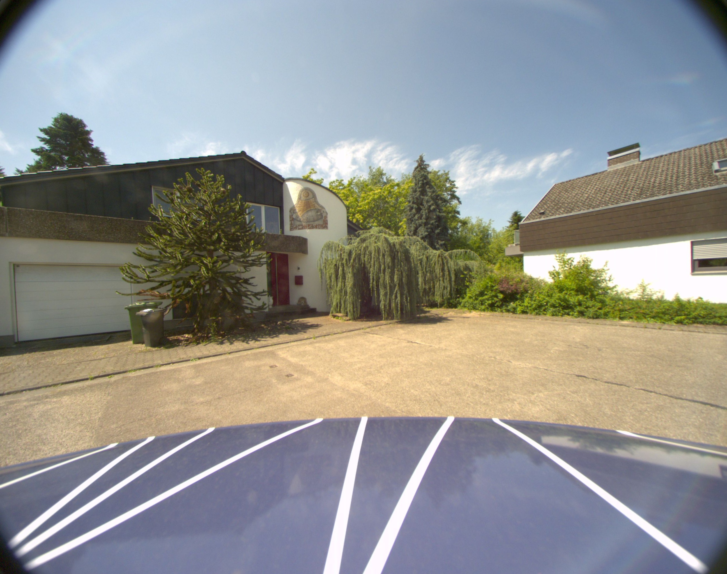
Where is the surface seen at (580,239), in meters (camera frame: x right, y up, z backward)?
(9.32, 2.18, -11.03)

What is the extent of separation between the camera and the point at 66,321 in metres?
7.26

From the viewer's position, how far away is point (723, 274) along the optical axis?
329 inches

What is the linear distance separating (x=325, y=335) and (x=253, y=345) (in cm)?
204

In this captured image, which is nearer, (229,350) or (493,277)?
(229,350)

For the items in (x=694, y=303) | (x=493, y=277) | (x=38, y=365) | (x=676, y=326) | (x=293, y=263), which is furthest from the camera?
(x=293, y=263)

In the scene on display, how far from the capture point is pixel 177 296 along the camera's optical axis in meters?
7.49

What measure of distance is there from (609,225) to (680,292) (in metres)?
3.25

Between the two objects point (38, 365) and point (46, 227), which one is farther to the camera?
point (46, 227)

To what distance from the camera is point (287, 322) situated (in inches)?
400

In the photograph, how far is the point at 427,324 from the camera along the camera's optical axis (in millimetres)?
8527

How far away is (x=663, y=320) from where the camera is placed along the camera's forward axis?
7.13 metres

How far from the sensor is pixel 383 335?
7208mm

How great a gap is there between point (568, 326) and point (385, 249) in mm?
5949

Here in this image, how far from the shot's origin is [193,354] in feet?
20.3

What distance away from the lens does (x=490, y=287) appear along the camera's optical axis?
11.0 metres

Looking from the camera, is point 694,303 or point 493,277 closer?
point 694,303

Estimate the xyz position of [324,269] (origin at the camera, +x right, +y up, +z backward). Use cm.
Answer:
(-194, 99, -1217)

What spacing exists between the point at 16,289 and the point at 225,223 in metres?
5.47

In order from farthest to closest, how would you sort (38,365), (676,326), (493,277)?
(493,277) > (676,326) > (38,365)

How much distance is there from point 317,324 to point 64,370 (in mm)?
6257

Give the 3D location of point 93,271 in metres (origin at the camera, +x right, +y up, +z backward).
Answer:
(-8.14, 0.55, -7.66)

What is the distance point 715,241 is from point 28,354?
20.4 metres
